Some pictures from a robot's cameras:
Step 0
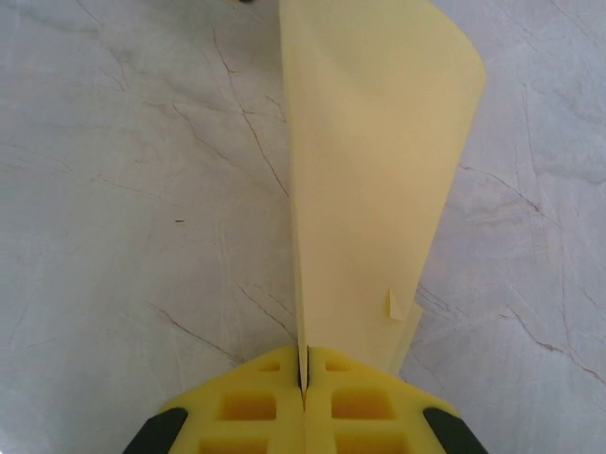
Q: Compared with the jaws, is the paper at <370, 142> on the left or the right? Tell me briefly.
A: From what I can see, right.
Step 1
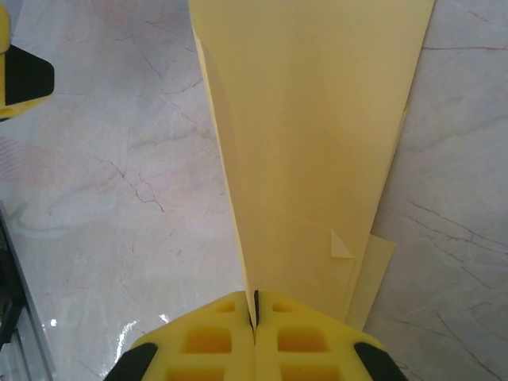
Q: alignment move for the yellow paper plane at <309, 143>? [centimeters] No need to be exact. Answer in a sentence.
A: You'd go 2 centimeters right and 4 centimeters up.
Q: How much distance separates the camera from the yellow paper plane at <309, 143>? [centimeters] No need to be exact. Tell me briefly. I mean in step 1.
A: Maybe 11 centimeters.
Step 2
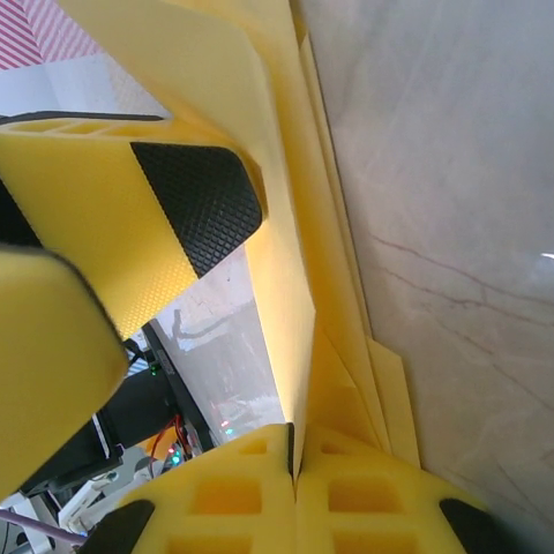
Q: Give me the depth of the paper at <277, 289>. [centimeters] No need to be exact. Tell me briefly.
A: About 9 centimeters.
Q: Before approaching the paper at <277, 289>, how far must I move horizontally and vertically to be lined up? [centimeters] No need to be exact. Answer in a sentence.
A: You'd go 0 centimeters left and 3 centimeters up.
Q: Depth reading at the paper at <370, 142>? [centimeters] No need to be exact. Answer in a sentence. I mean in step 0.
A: It's roughly 13 centimeters from the lens.
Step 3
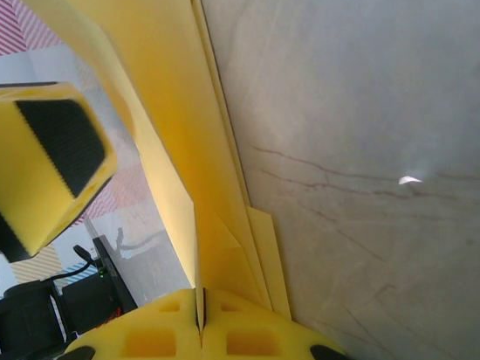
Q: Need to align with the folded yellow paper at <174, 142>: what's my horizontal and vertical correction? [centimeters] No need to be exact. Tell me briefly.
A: Approximately 1 centimeter left and 5 centimeters up.
